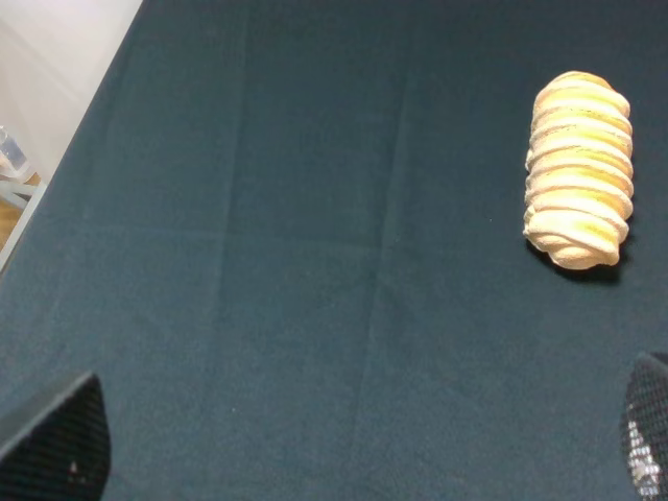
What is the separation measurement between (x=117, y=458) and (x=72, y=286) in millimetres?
131

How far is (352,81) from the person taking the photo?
1.675ft

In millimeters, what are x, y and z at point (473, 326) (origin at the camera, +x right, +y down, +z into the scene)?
(90, 50, 404)

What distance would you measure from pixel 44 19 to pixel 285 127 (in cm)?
47.9

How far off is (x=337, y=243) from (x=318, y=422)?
12.8cm

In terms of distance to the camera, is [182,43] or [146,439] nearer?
[146,439]

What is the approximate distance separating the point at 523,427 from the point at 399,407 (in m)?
0.071

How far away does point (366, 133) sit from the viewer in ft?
1.596

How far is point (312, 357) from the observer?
396mm

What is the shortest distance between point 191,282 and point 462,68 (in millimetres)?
270

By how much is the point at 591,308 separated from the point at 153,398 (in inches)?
10.93

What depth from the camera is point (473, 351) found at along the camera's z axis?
394 mm

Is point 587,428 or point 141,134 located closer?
point 587,428

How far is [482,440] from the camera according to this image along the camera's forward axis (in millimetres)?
360

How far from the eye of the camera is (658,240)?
428mm

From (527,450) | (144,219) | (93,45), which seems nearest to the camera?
(527,450)

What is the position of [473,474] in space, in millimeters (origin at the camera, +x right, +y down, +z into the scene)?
(77, 124, 349)

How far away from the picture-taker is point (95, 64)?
0.828 meters

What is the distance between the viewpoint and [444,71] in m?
0.507

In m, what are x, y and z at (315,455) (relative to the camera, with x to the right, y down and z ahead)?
(-0.009, 0.118, 0.361)

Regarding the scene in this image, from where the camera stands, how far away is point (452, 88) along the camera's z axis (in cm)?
49.9

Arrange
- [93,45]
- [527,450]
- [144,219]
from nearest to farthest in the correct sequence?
[527,450]
[144,219]
[93,45]

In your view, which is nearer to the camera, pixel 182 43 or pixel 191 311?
pixel 191 311
